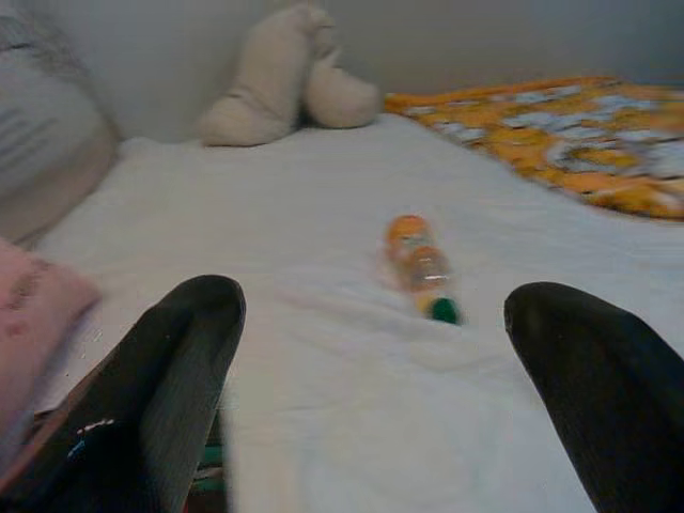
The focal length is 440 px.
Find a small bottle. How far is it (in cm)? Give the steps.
Pixel: (420, 265)
Endpoints: (399, 284), (447, 259)
Size in the image = sqrt((447 - 399)**2 + (284 - 259)**2) = 54 px
Physical size ~ 6.3 cm
Depth = focal length * physical size / size in the image = 440 * 6.3 / 54 = 51.3 cm
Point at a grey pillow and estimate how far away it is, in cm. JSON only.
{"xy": [42, 140], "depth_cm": 77.2}
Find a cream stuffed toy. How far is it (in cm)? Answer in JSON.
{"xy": [283, 76], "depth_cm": 108.6}
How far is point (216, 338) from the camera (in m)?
0.086
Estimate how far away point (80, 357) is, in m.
0.436
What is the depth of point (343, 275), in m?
0.533
